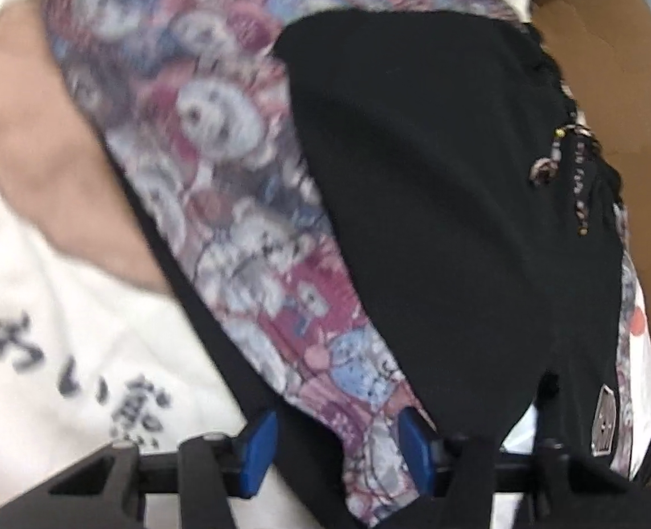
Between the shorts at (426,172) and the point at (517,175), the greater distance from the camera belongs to the point at (517,175).
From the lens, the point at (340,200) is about 0.215 m away.
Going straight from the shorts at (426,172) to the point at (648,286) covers 0.632 m.
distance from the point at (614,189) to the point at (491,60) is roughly 0.300 m
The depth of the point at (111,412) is 0.142 m.
